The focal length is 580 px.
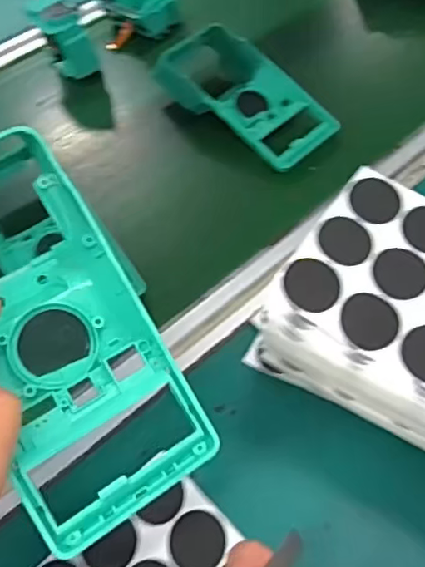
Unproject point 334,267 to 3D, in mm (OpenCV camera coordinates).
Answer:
(70, -9, 330)

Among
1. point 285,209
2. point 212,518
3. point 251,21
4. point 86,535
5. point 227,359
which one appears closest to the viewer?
point 86,535

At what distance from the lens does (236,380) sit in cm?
40.8

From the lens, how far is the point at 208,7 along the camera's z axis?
90.3 cm

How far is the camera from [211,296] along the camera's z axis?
1.507 feet

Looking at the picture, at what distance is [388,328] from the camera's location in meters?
0.312

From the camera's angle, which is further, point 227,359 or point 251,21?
point 251,21

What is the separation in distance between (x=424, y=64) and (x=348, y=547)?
0.636 m

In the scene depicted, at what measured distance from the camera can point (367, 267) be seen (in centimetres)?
33.3

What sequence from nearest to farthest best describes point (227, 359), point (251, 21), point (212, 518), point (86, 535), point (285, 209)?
point (86, 535), point (212, 518), point (227, 359), point (285, 209), point (251, 21)

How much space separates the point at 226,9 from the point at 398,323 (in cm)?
74.8

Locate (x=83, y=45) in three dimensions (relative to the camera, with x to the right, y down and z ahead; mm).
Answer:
(-133, -248, 606)

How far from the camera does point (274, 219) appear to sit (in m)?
0.532

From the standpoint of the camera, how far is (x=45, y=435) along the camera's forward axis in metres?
0.250

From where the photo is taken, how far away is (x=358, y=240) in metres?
0.342

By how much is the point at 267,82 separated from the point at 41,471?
1.298ft

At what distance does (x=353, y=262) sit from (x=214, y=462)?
0.159m

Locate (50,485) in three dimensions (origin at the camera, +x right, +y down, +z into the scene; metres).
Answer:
(-0.101, 0.127, 0.382)

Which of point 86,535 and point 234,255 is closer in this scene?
point 86,535

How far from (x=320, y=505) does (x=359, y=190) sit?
20.1 centimetres

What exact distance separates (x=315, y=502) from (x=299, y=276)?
15.3 centimetres

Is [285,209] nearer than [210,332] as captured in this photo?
No

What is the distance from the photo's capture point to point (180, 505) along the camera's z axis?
0.366 metres
